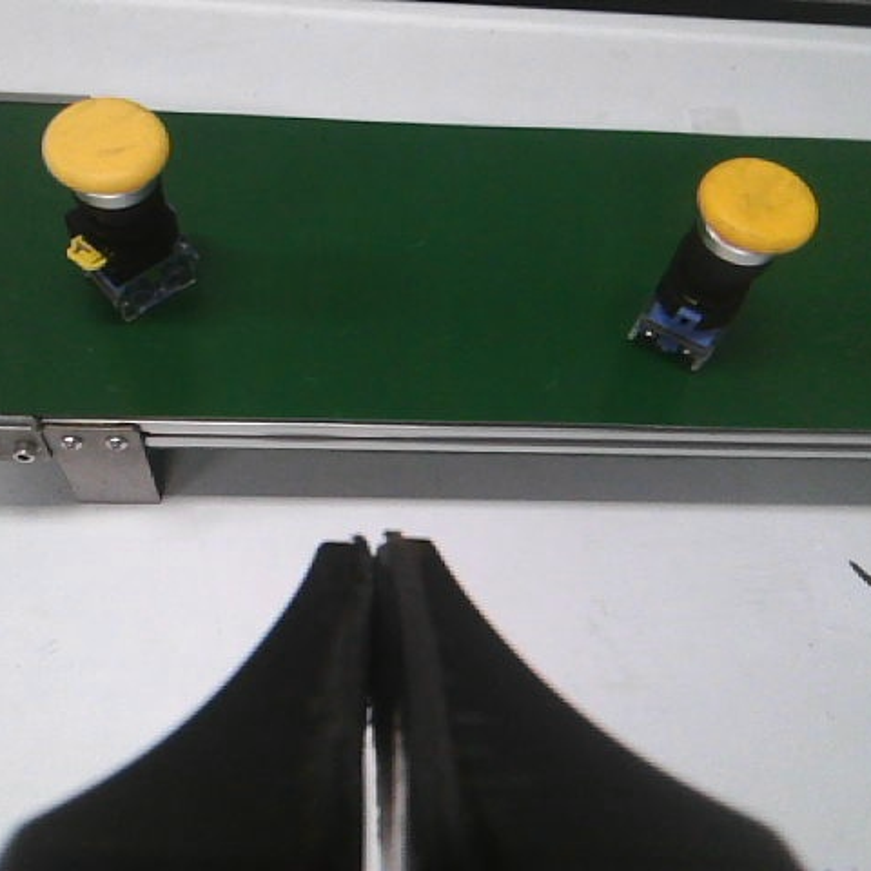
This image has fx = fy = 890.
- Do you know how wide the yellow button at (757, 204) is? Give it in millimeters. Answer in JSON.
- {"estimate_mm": 37}
